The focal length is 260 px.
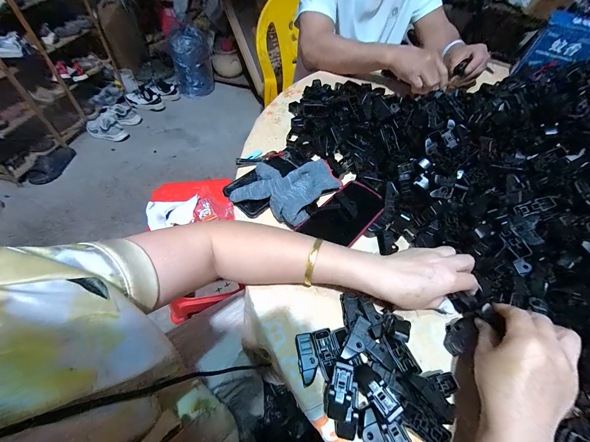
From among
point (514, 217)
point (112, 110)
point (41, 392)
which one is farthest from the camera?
point (112, 110)

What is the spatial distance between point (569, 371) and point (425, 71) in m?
0.606

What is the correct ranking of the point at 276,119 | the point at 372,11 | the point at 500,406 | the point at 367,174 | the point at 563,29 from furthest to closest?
1. the point at 372,11
2. the point at 563,29
3. the point at 276,119
4. the point at 367,174
5. the point at 500,406

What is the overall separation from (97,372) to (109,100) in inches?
90.90

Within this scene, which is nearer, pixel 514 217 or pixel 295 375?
pixel 295 375

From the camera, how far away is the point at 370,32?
2.788 ft

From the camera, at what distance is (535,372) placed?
0.723ft

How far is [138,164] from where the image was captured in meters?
1.613

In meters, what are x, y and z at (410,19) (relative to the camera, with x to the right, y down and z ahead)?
(0.393, -0.690, 0.871)

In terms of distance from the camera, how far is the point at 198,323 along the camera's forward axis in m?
0.537

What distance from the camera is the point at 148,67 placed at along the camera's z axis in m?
2.297

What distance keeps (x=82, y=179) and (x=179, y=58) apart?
1.168 metres

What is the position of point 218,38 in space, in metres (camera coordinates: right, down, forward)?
(-0.663, -1.582, 2.207)

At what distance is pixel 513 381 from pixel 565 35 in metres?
0.914

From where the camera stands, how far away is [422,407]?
0.836ft

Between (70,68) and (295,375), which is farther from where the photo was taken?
(70,68)

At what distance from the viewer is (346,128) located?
1.567ft

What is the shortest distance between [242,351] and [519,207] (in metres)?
0.524

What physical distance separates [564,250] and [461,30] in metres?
1.918

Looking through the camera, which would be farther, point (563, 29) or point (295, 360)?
point (563, 29)

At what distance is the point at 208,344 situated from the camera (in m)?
0.505

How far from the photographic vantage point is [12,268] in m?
0.161

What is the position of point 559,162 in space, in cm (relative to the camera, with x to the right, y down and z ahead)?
(37.2, -8.3, 35.9)
